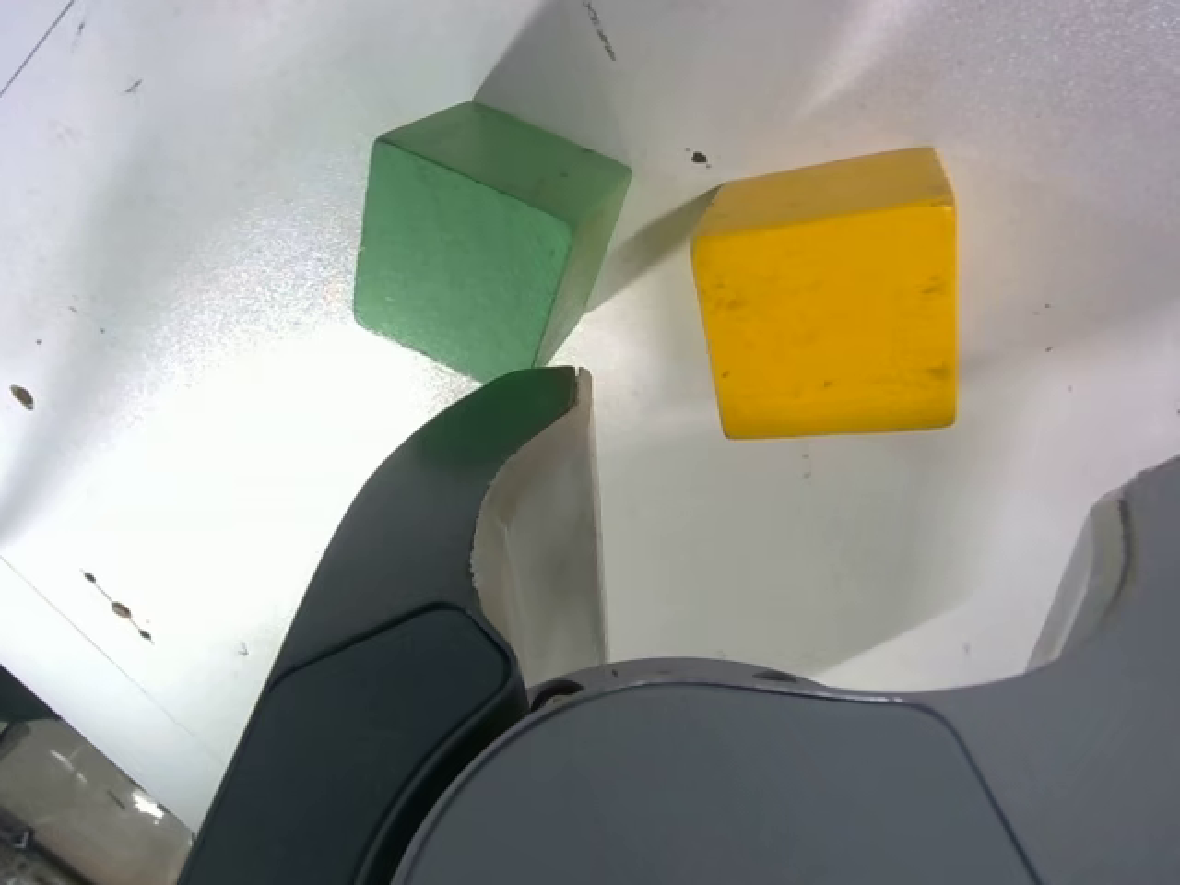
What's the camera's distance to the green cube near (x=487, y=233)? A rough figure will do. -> 0.13 metres.
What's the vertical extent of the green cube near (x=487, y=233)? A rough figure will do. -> 0.04 metres.
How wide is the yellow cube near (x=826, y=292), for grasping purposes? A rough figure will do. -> 0.04 metres.
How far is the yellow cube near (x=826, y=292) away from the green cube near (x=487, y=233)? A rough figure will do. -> 0.06 metres.
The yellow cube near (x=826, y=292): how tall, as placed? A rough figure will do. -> 0.04 metres.
